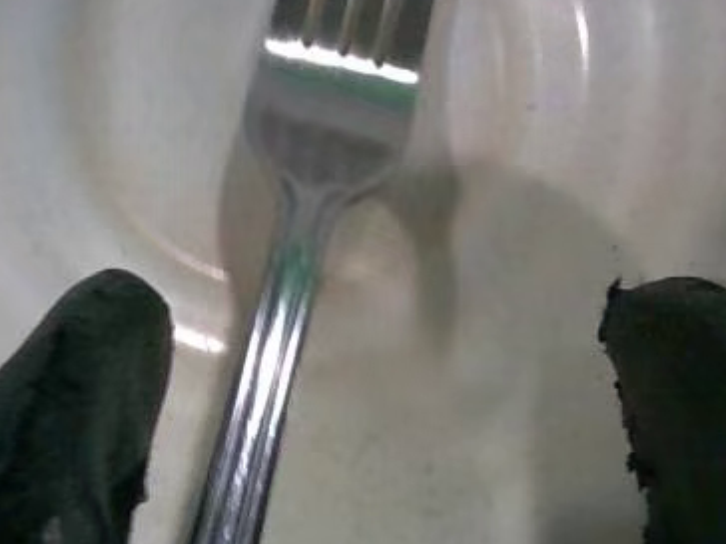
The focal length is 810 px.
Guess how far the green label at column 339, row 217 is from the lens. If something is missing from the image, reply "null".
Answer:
null
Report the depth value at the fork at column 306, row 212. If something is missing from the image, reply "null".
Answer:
About 12.1 centimeters
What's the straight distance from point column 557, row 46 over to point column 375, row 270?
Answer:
About 4.9 centimeters
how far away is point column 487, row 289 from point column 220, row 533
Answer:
About 6.2 centimeters
